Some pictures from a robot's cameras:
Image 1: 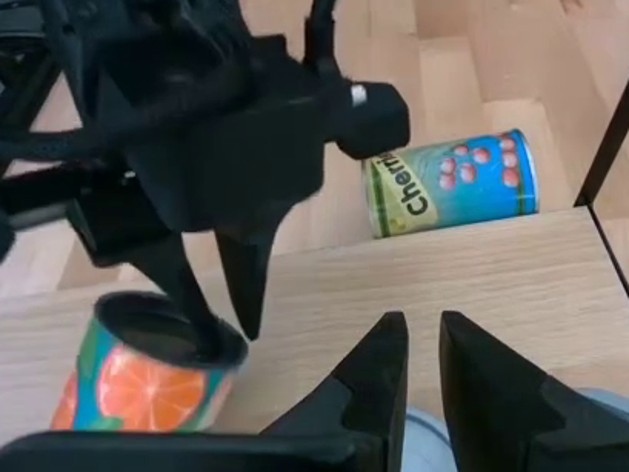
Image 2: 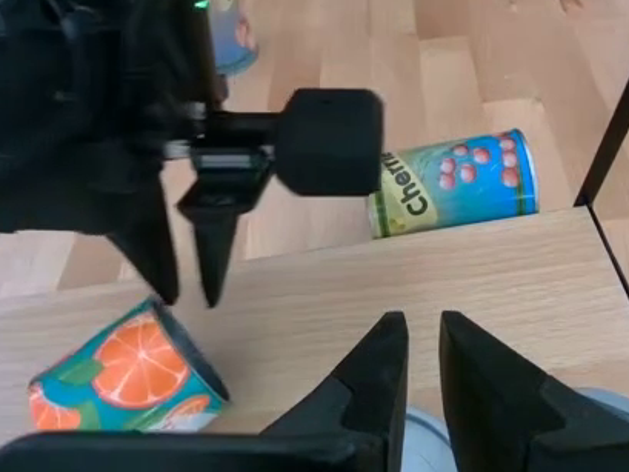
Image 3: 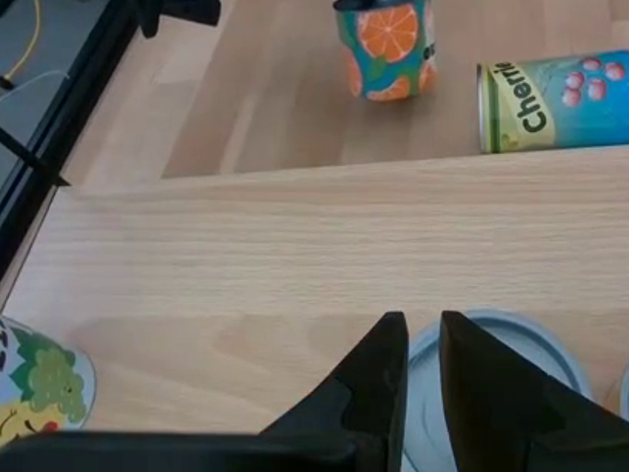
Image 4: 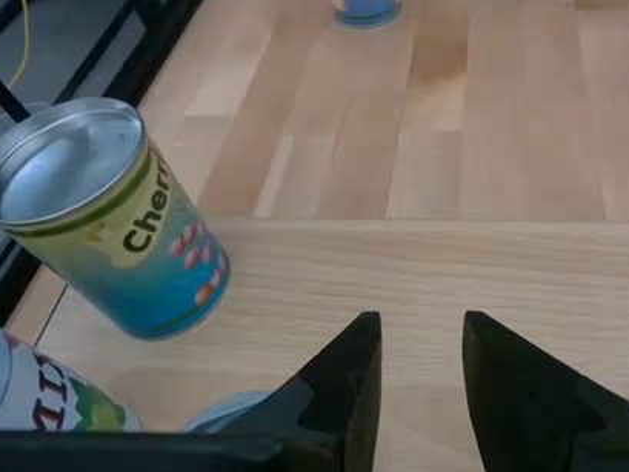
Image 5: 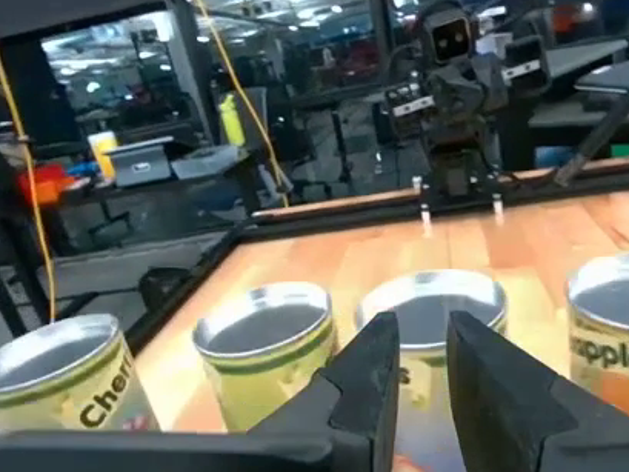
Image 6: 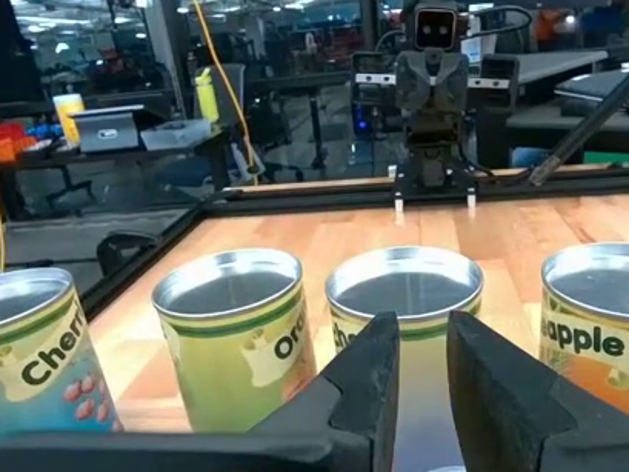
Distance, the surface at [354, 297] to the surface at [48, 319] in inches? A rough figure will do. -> 5
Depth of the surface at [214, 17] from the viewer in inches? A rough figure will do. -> 141
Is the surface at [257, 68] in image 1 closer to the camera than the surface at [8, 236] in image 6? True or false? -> True
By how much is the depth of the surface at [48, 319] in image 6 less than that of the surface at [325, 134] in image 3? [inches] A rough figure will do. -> 5
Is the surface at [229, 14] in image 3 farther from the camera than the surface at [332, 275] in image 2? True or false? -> True
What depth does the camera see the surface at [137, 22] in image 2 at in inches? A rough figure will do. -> 6
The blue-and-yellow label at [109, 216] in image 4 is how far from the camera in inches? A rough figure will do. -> 8
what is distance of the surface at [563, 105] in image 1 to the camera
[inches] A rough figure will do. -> 15
